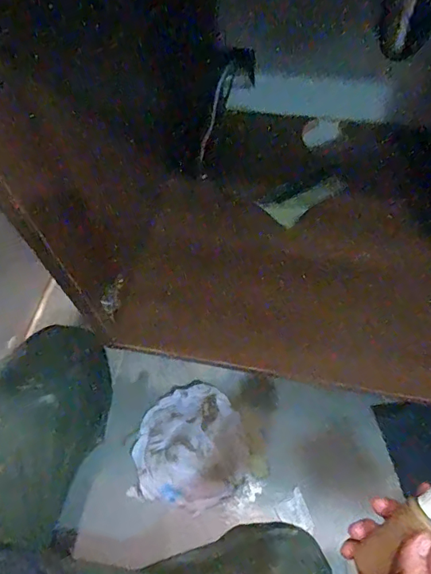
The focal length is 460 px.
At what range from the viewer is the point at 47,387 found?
56.2 cm

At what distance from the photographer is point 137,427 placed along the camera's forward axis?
713 mm

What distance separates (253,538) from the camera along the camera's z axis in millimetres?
553

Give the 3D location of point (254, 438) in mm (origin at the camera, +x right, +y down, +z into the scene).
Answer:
(60, 231, 700)

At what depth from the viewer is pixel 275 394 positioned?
2.342 feet

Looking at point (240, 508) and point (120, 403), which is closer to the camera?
point (240, 508)

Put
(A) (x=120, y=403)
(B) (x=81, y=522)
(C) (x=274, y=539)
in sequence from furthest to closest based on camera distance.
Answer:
(A) (x=120, y=403), (B) (x=81, y=522), (C) (x=274, y=539)

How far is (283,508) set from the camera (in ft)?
2.16

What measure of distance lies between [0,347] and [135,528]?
1.103ft

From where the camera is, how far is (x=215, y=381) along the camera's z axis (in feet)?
2.38

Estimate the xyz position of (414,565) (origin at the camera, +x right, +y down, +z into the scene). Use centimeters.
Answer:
(13.8, 19.3, 31.8)

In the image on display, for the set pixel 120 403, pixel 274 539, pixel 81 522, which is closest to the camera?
pixel 274 539

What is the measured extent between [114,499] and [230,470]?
17.4 cm

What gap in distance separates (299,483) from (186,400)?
0.681 ft

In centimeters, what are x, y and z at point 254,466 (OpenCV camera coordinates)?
(5.8, 26.8, 68.2)

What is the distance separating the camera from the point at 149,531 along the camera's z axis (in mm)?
650

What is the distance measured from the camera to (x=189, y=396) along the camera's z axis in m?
0.72

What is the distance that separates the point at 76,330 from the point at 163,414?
7.62 inches

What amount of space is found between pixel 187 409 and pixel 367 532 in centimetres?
38.7

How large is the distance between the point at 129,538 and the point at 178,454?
129mm

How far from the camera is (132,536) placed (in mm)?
646

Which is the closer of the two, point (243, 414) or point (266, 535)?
point (266, 535)
